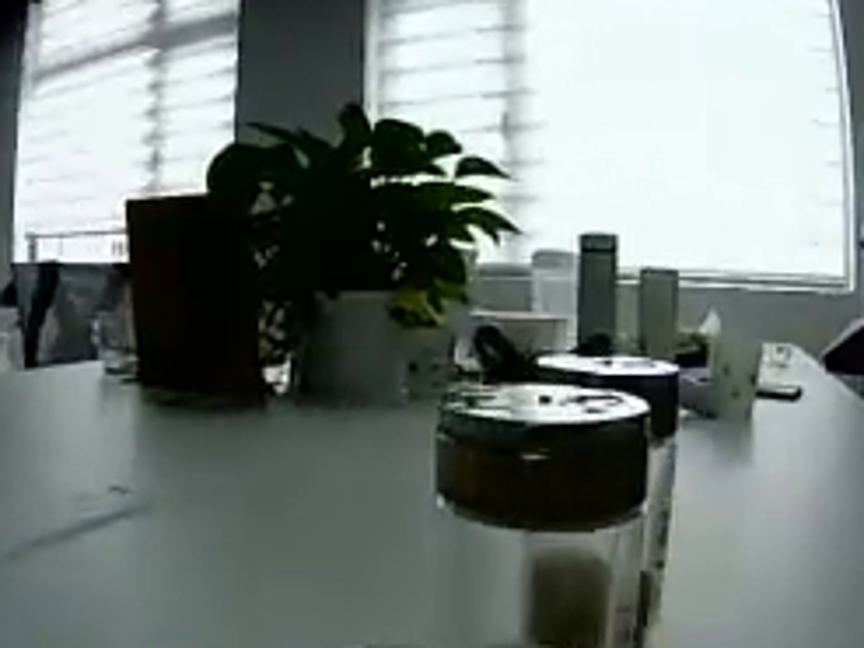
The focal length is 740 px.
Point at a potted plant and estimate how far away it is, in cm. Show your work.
Position in the image: (365, 222)
Edges: (258, 286), (489, 203)
Apparent size = √((489 − 258)² + (286 − 203)²) = 245 px
Real size ≈ 31.2 cm
Depth = focal length × real size / apparent size = 740 × 31.2 / 245 = 94.2 cm
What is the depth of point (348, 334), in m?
0.886
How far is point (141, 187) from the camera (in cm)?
339.4
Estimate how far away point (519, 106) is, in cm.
249.7
